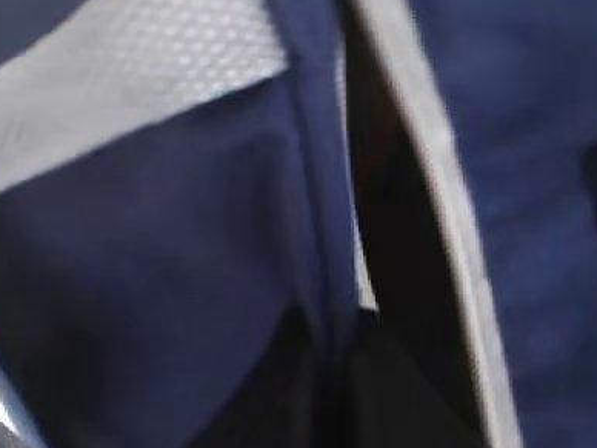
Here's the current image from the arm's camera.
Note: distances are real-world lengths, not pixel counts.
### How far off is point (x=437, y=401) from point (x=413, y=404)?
0.3 centimetres.

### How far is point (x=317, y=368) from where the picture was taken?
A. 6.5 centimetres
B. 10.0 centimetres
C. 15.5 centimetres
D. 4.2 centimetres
B. 10.0 centimetres

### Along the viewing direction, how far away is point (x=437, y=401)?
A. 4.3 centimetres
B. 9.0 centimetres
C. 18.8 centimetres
B. 9.0 centimetres

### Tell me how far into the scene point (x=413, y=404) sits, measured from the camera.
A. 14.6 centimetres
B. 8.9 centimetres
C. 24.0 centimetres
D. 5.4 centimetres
B. 8.9 centimetres

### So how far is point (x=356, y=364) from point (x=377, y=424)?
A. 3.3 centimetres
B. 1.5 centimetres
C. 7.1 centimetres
B. 1.5 centimetres

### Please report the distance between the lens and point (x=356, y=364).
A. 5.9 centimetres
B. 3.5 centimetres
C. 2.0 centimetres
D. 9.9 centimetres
D. 9.9 centimetres

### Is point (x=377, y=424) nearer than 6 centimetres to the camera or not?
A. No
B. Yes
A. No

